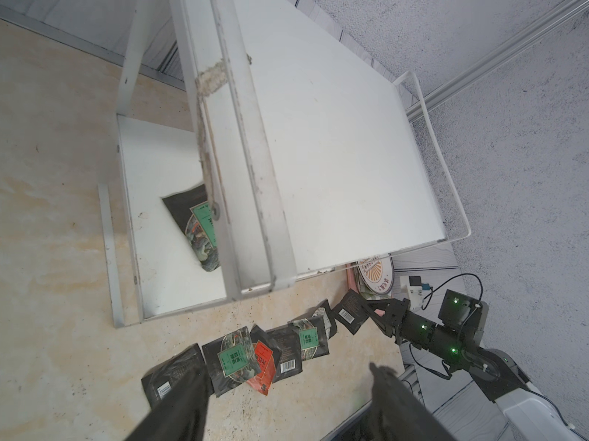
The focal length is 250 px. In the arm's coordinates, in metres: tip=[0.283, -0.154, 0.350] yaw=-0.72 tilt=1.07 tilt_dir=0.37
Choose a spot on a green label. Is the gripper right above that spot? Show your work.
Green label: at (232, 357)
Spot straight below the gripper: (121, 358)
Error right in the picture: about 0.162 m
Error up in the picture: about 0.000 m
Picture right, in the arm's axes = (cos(yaw), sin(yaw)) = (cos(-0.72), sin(-0.72)) = (0.752, -0.659)
Picture up, in the arm's axes = (-sin(yaw), cos(yaw)) = (0.659, 0.752)
Move = error right * picture right + error up * picture up = 0.162 * (0.752, -0.659) + 0.000 * (0.659, 0.752) = (0.122, -0.107) m
Target = tip + move = (0.283, -0.154) + (0.122, -0.107) = (0.405, -0.261) m
Distance to move = sqrt(0.122^2 + (-0.107)^2) = 0.162 m
Lined up (within 0.02 m)? 0.162 >= 0.02, so no
